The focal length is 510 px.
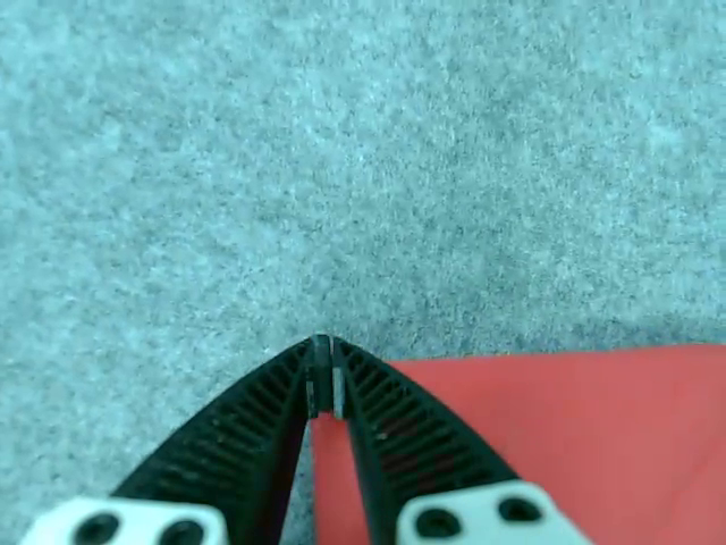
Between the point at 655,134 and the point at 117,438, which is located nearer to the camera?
the point at 117,438

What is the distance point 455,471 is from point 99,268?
0.107m

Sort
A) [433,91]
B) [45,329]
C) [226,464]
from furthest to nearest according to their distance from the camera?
[433,91], [45,329], [226,464]

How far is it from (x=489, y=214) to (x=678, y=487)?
0.106 m

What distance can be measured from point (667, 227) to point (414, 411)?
0.494 feet

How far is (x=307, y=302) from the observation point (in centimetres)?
15.4

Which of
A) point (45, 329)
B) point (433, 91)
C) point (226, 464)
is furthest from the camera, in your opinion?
point (433, 91)

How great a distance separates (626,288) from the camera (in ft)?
0.622

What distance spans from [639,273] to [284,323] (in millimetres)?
133

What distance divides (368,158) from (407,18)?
0.162ft

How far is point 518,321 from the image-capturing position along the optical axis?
0.176m

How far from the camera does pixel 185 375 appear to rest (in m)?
0.144

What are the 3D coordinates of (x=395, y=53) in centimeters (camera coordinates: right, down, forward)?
(1.5, -6.9, 16.8)

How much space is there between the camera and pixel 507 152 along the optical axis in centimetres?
17.9

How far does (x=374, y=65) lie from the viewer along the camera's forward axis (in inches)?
6.53

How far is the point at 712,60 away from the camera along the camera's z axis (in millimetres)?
207

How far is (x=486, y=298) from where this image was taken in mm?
173

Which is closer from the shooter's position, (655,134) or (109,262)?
(109,262)

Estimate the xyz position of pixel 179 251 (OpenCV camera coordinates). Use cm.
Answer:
(-4.8, -0.4, 14.6)

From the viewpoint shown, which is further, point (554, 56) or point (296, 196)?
point (554, 56)

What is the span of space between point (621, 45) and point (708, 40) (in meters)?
0.045

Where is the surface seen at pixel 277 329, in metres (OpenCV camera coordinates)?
(-0.021, 0.019, 0.151)

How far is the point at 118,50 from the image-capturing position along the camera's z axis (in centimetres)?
14.4
